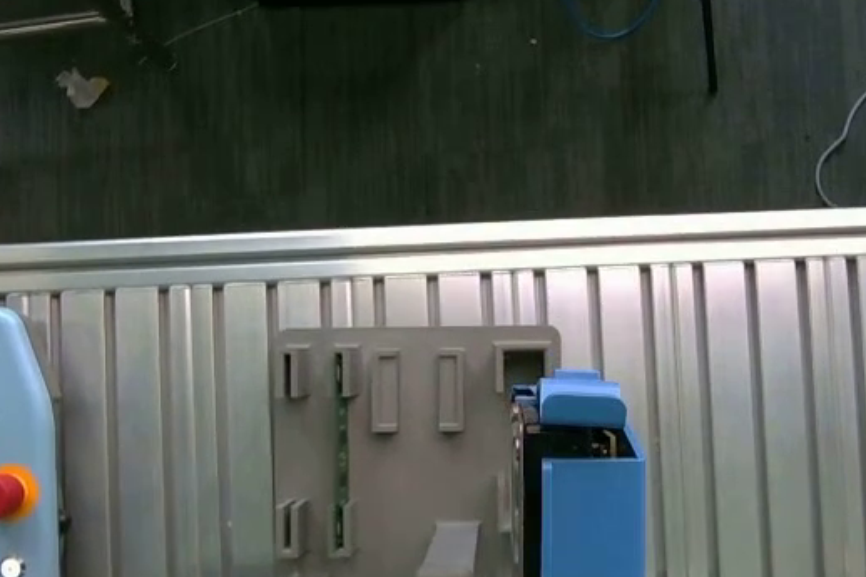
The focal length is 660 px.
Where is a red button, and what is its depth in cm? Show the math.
Pixel: (9, 489)
Edges: (8, 474), (8, 517)
Span in pixels = 517 - 474 = 43 px
Physical span ≈ 2.8 cm
Distance from the camera = focal length * physical span / span in pixels = 660 * 2.8 / 43 = 43.0 cm
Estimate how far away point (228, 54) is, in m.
1.31
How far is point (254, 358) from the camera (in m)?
0.48
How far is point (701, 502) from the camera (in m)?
0.49
